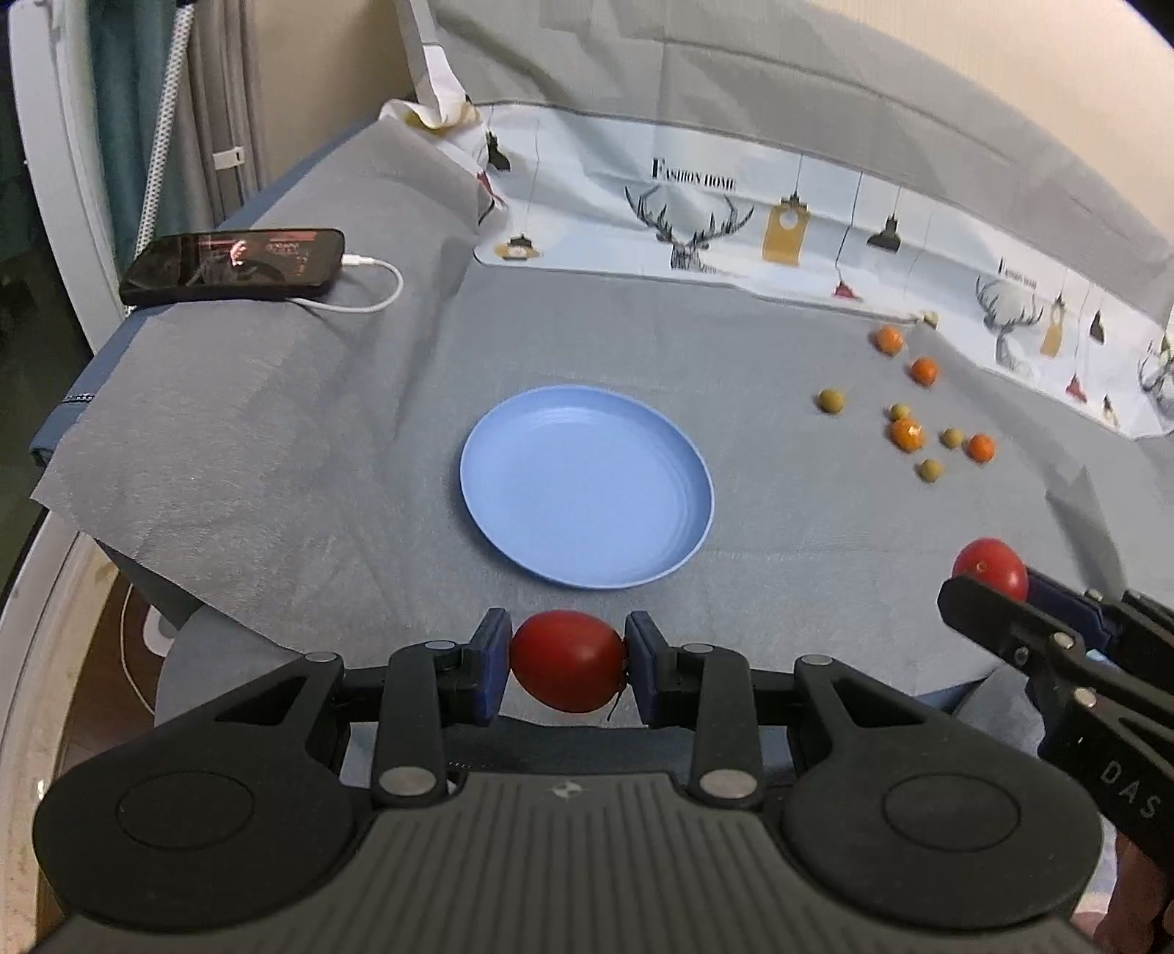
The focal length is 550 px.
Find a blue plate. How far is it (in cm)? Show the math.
Location: (585, 485)
Edge pixels: (461, 455), (711, 520)
Size in pixels = √((711 - 461)² + (520 - 455)²) = 258 px
Real size ≈ 20.1 cm
Depth = focal length × real size / size in pixels = 550 × 20.1 / 258 = 42.8 cm
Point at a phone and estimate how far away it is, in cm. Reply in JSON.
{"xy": [263, 263], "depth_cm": 30.4}
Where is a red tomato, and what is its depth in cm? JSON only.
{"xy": [569, 657], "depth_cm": 12.8}
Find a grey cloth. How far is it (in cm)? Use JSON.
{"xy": [271, 455], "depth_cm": 26.7}
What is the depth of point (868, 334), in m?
0.68
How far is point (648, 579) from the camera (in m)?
0.38
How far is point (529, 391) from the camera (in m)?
0.47
